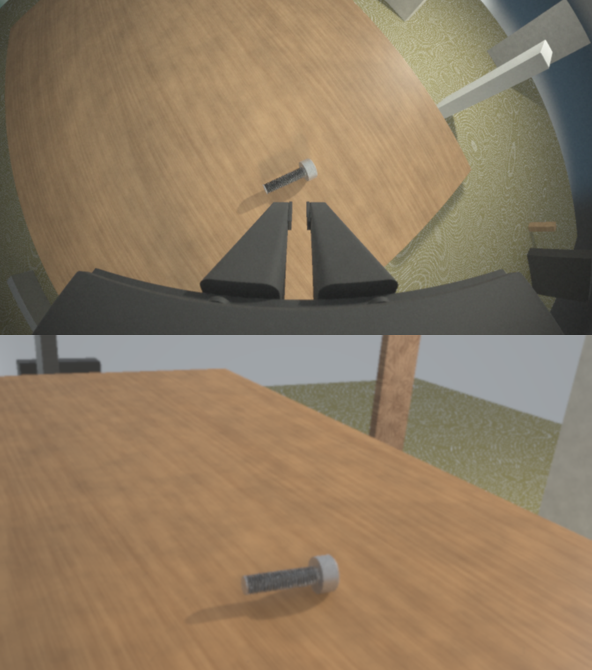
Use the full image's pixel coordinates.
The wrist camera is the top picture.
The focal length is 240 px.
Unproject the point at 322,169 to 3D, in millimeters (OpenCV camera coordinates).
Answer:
(50, 3, 456)

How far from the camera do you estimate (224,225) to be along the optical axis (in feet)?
1.330

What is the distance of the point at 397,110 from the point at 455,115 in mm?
1724

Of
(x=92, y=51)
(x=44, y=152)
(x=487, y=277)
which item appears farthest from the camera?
(x=92, y=51)

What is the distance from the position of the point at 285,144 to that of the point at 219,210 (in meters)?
0.172

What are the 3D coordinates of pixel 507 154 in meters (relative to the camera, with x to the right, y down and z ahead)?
(2.261, -0.143, 1.880)

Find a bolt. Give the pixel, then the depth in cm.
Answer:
(302,172), 42.2 cm

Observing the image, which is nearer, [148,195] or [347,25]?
[148,195]

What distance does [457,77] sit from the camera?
6.084 ft

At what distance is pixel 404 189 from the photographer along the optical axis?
0.486m

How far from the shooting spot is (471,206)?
5.423 feet

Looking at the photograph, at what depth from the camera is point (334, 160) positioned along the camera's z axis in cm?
46.4

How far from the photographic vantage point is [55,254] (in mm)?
312

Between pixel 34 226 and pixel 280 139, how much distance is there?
621 mm

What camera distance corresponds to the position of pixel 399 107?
20.37 inches

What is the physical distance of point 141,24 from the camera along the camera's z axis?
1.400 ft

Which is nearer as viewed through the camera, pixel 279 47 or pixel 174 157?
pixel 174 157

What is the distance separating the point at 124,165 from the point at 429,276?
190.1 cm
